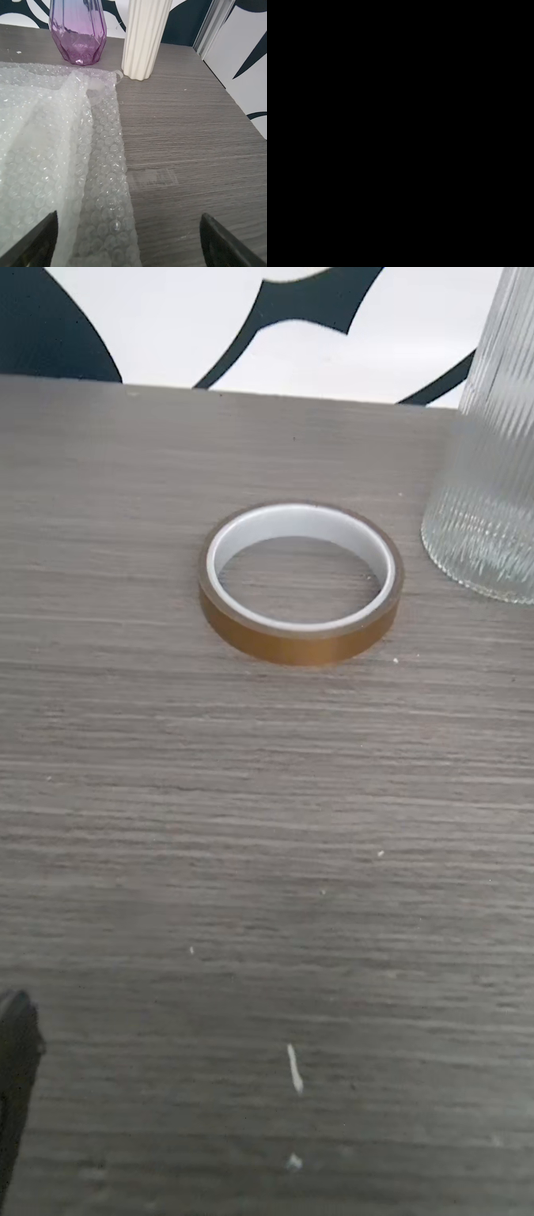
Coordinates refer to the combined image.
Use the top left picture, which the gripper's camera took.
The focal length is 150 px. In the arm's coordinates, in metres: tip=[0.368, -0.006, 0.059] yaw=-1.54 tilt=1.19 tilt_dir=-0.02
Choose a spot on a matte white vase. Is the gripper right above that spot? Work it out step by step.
Matte white vase: at (142, 38)
Where the gripper would land: (126, 233)
Error right in the image ~ 0.012 m
Error up in the image ~ 0.222 m
Image right, in the arm's axes = (cos(yaw), sin(yaw)) = (cos(-1.54), sin(-1.54)) = (0.031, -1.000)
Image up, in the arm's axes = (-sin(yaw), cos(yaw)) = (1.000, 0.031)
Move = error right * image right + error up * image up = 0.012 * (0.031, -1.000) + 0.222 * (1.000, 0.031) = (0.222, -0.005) m
New position = tip + move = (0.368, -0.006) + (0.222, -0.005) = (0.590, -0.011) m
Length of the move = sqrt(0.222**2 + (-0.005)**2) = 0.222 m
Lined up (within 0.02 m)? 0.222 >= 0.02, so no
